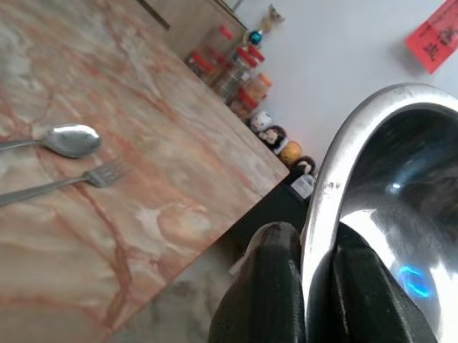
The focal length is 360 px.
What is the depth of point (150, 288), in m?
0.29
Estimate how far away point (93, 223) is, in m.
0.29
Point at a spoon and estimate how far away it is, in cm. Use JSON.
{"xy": [74, 140], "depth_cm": 33.0}
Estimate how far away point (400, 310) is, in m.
0.06
